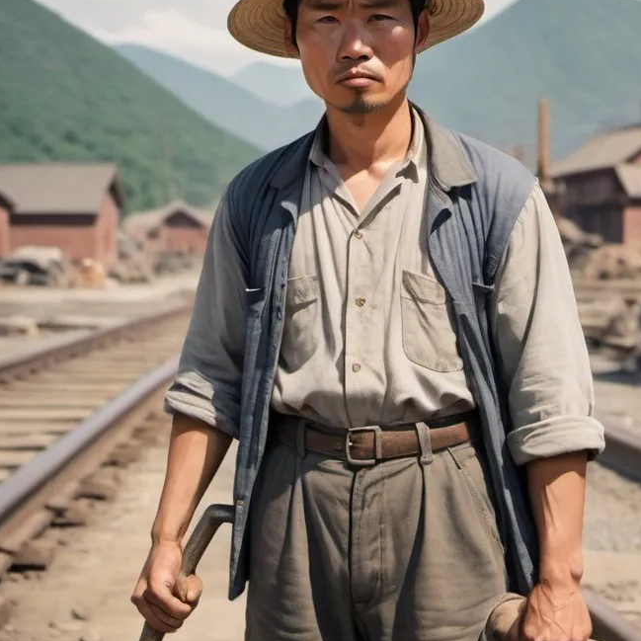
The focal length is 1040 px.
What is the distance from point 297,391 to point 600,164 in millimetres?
43251

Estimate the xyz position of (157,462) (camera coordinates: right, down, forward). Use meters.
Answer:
(-1.08, 0.95, 6.98)

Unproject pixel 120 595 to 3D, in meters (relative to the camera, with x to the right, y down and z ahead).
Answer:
(-0.85, 1.18, 4.50)

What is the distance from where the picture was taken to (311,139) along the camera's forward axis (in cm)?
218

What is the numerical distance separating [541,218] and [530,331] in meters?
0.22

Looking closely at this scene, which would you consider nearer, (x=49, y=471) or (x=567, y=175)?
(x=49, y=471)

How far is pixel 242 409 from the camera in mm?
2094

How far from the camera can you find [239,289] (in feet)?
7.06

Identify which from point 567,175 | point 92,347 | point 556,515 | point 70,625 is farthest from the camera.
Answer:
point 567,175

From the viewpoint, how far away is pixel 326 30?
2.02 metres

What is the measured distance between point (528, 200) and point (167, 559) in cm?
100

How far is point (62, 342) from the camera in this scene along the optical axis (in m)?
12.6

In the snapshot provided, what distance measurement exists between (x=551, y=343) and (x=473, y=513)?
0.36 metres

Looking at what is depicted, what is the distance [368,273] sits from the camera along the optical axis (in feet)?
6.59

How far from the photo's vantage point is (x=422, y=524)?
1.96 m

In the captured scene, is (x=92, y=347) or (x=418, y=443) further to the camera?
(x=92, y=347)

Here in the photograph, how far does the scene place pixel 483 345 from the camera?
1962mm

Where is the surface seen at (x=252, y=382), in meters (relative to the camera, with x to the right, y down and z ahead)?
(-0.13, 0.12, 2.06)

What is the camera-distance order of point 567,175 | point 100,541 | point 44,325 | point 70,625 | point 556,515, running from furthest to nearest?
point 567,175
point 44,325
point 100,541
point 70,625
point 556,515

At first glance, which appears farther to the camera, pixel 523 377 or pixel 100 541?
pixel 100 541

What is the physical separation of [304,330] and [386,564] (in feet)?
1.56

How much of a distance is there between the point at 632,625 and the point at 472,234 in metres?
2.18

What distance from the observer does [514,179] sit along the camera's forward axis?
6.56 ft
